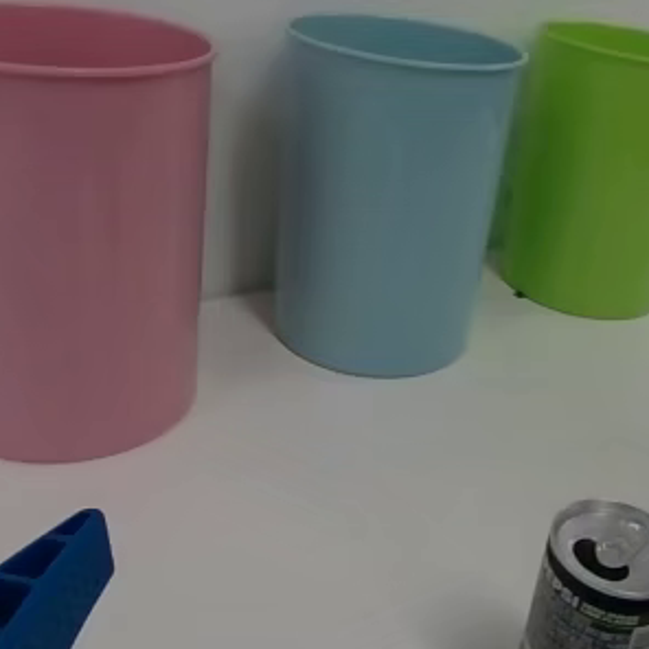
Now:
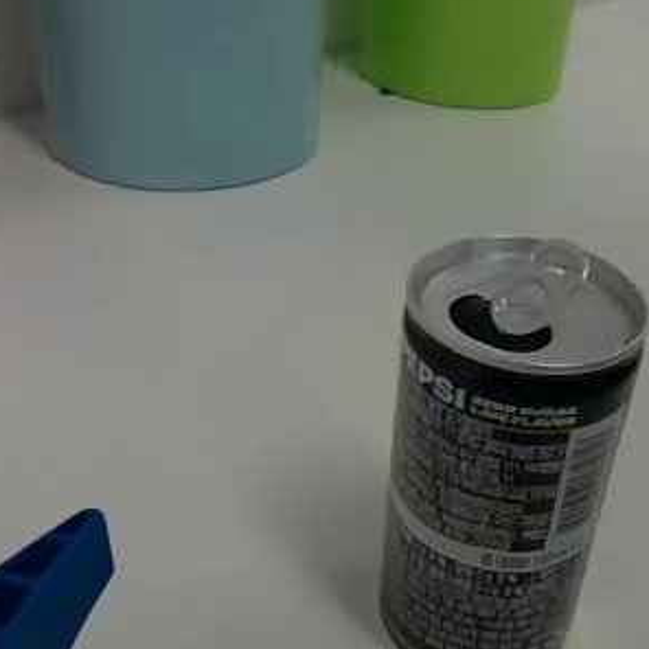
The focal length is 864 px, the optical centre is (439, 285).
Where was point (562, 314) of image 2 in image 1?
[636, 558]
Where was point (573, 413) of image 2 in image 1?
[636, 619]
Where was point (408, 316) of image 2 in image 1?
[550, 547]
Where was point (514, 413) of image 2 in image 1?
[603, 615]
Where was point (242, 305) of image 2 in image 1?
[415, 480]
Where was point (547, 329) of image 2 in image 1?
[626, 568]
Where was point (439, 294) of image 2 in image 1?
[568, 534]
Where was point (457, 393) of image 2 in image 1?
[574, 598]
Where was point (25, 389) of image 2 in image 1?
[277, 527]
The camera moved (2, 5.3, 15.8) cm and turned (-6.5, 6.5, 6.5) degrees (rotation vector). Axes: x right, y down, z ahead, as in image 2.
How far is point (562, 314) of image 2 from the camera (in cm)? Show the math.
Match in image 1: (636, 558)
Lens distortion: small
Without the rotation = (636, 558) rotated by (6.5, -6.5, -6.5) degrees = (554, 432)
Shift in y = 432 − 314 = 118 px
Pixels from centre = 432 − 285 = 147 px
Depth = (focal length × move down − pixels from centre × move ahead) ÷ shift = (864 × 5.3 − 147 × 15.8) ÷ 118 = (4579.2 − 2322.6) ÷ 118 = 2256.6 ÷ 118 = 19.1 cm
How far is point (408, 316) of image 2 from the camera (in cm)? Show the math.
Match in image 1: (550, 547)
Lens distortion: small
Without the rotation = (550, 547) rotated by (6.5, -6.5, -6.5) degrees = (472, 433)
Shift in y = 433 − 316 = 117 px
Pixels from centre = 433 − 285 = 148 px
Depth = (focal length × move down − pixels from centre × move ahead) ÷ shift = (864 × 5.3 − 148 × 15.8) ÷ 117 = (4579.2 − 2338.4) ÷ 117 = 2240.8 ÷ 117 = 19.2 cm
